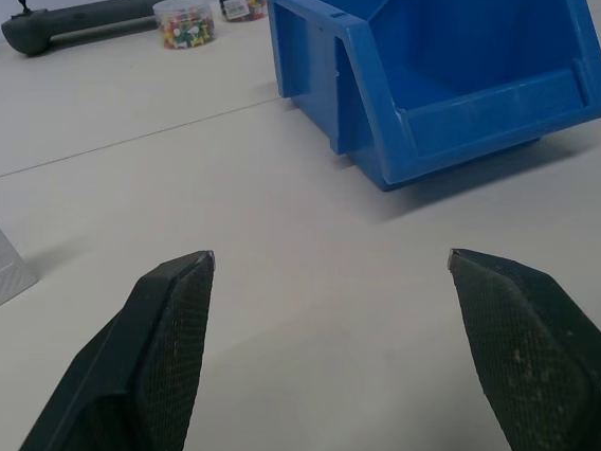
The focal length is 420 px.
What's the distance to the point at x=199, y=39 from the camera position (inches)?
Approx. 17.2 inches.
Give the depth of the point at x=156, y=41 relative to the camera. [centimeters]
Approx. 47.3 centimeters.
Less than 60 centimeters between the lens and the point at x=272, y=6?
Yes.
